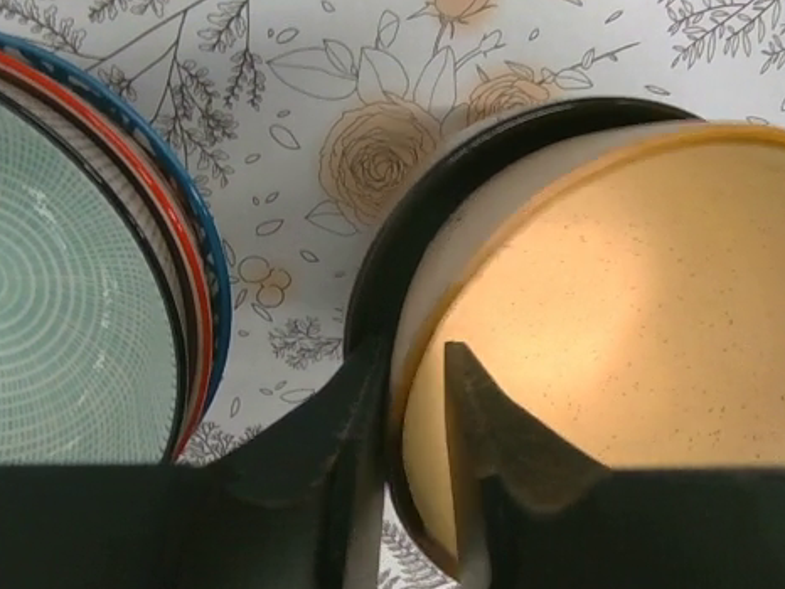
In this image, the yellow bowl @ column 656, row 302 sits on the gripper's right.
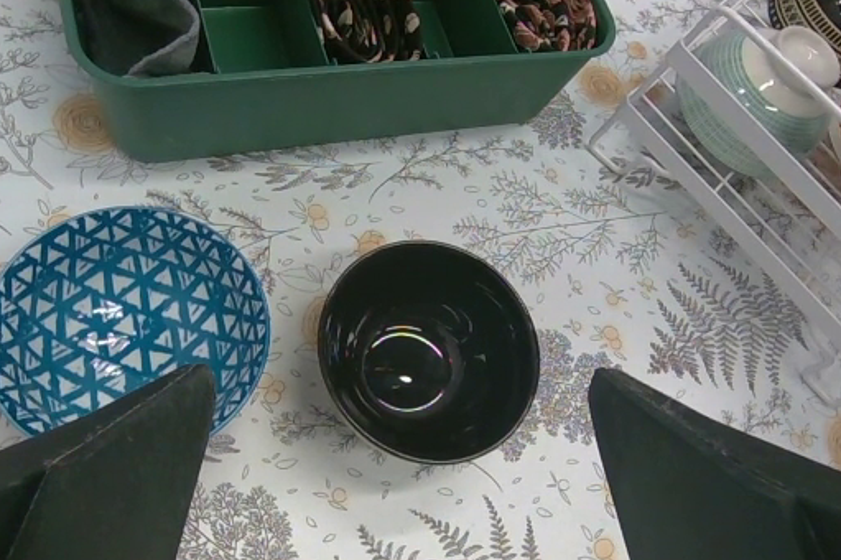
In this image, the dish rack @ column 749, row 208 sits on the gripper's right.
